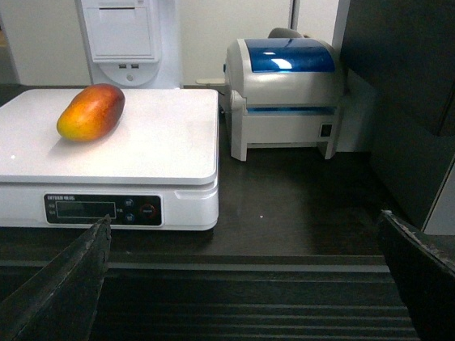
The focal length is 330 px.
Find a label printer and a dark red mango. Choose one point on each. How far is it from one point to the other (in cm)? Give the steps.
Label printer: at (285, 94), depth ~ 48.4 cm
Dark red mango: at (91, 111), depth ~ 39.3 cm
Gap across the image ~ 25.7 cm
Depth gap = 48.4 - 39.3 = 9.1 cm
Distance = sqrt(gap across the image**2 + depth gap**2) = sqrt(25.7**2 + 9.1**2) = 27.3 cm
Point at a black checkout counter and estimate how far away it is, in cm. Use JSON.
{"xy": [294, 204], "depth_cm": 45.0}
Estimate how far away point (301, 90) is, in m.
0.483
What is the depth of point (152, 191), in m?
0.356
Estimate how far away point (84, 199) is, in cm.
35.5
